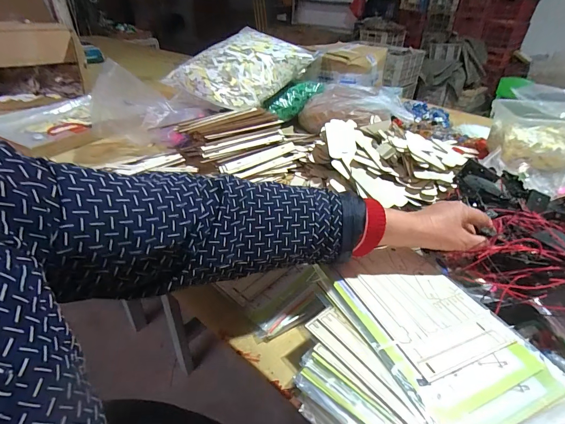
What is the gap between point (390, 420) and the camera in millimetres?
286

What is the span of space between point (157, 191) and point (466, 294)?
371 mm

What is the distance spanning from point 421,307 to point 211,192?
0.888 feet

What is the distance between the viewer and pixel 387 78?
103.32 inches

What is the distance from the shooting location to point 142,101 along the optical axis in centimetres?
73.1

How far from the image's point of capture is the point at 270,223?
1.098ft

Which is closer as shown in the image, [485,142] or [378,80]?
[485,142]

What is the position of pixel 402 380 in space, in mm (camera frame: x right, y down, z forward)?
(112, 157, 296)

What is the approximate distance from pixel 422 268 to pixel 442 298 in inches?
2.11

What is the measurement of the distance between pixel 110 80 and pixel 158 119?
0.413 ft

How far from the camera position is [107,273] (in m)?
0.259

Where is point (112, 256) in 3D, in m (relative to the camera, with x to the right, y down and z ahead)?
(-0.134, 0.035, 0.252)

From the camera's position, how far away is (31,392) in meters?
0.169

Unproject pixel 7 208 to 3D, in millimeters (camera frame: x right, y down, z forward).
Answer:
(-163, -2, 189)

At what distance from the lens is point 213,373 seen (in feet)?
3.464

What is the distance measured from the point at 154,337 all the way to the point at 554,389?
1.151 metres

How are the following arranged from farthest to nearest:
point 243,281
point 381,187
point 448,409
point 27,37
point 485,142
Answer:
point 27,37 > point 485,142 > point 381,187 > point 243,281 > point 448,409

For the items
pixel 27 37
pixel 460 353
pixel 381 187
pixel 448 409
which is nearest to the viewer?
pixel 448 409

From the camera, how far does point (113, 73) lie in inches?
25.94

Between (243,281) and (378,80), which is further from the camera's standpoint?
(378,80)

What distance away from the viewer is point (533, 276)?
377mm

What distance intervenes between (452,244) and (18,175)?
0.432 metres

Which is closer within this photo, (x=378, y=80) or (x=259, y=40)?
(x=259, y=40)
